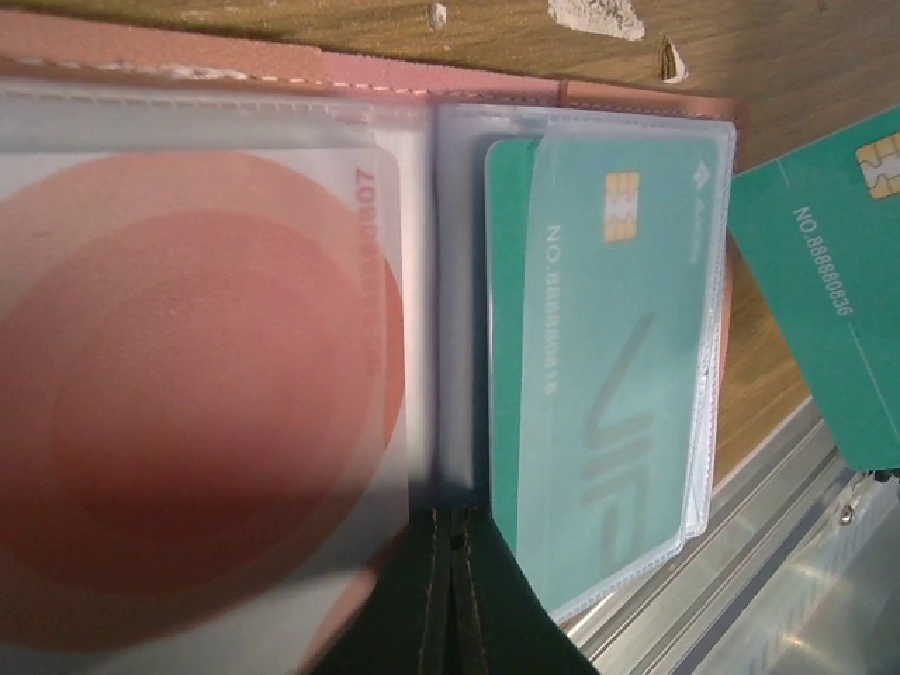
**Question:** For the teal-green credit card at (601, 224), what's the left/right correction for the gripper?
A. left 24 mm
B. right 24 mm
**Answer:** B.

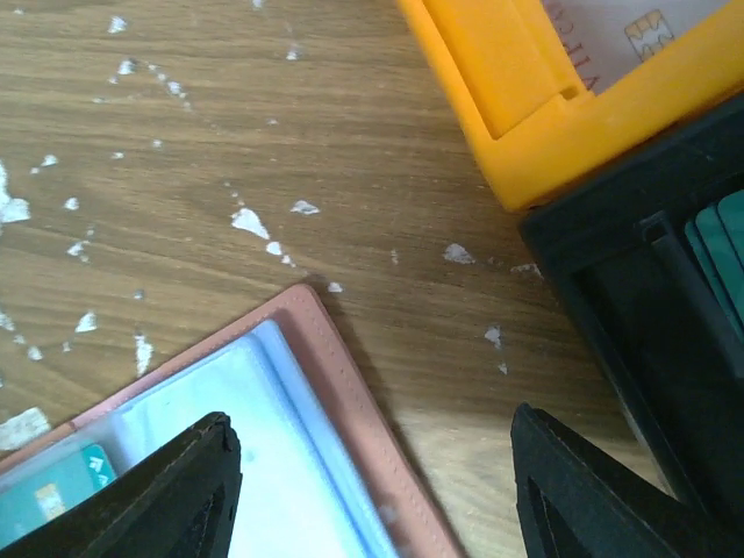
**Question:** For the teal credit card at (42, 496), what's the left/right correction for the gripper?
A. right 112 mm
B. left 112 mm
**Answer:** B.

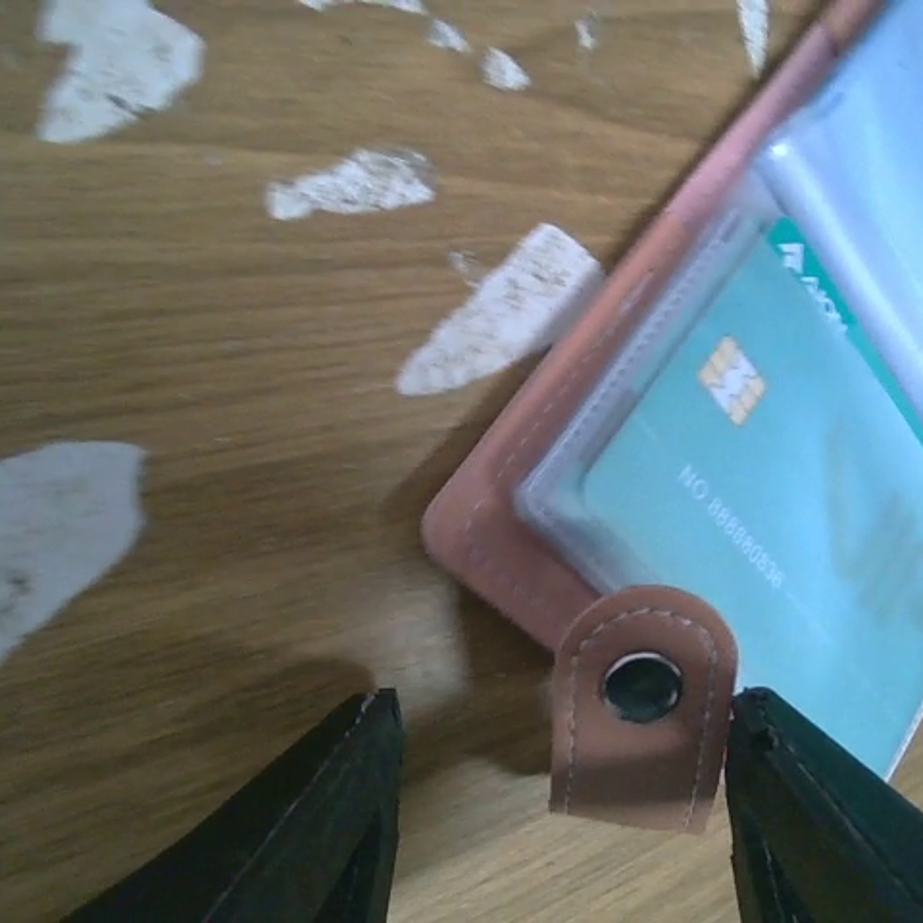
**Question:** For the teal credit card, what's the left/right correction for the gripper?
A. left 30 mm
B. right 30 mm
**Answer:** B.

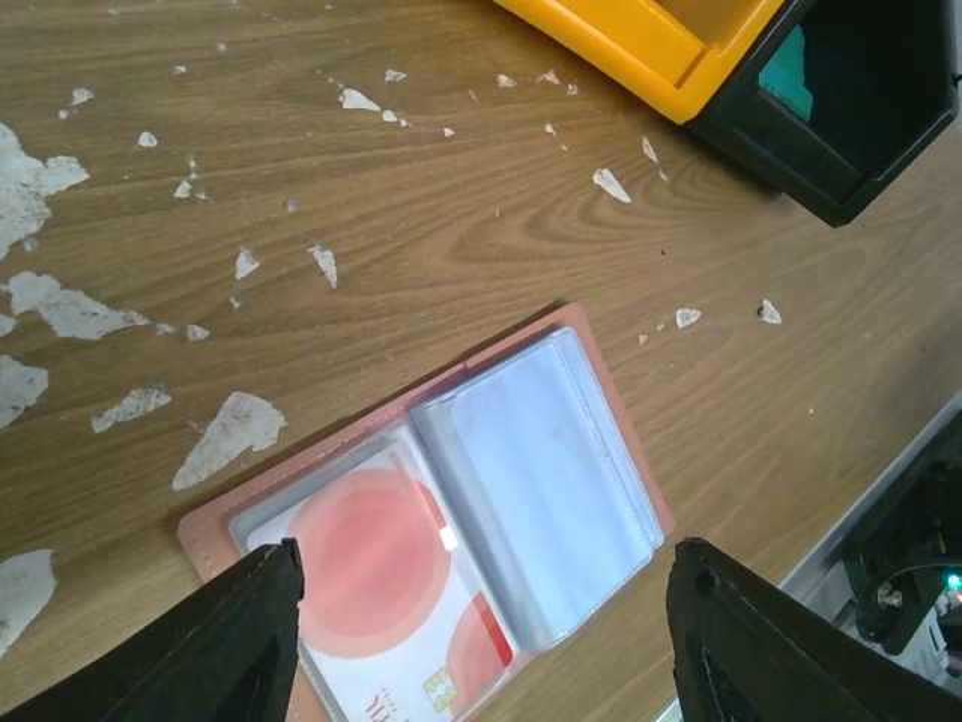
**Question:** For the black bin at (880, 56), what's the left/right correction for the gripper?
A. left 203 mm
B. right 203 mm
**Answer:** B.

